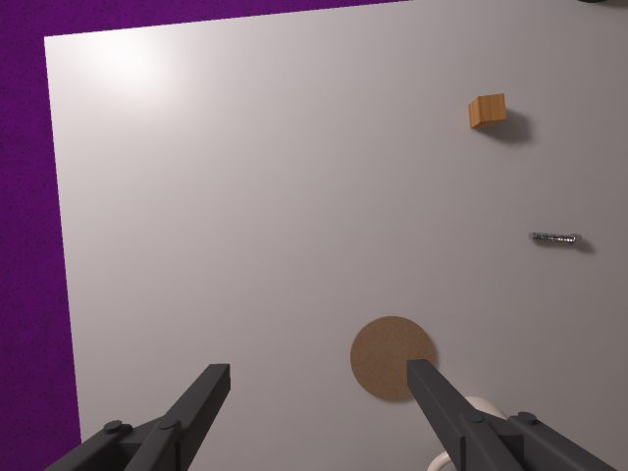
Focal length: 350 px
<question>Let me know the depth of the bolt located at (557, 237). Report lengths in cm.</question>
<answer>35.5 cm</answer>
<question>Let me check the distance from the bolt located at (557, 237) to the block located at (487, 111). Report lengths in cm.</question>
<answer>14.9 cm</answer>
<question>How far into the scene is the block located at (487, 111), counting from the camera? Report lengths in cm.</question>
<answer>33.9 cm</answer>
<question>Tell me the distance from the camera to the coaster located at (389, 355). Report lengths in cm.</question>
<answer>37.0 cm</answer>
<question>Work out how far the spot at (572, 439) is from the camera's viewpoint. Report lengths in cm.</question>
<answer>36.9 cm</answer>
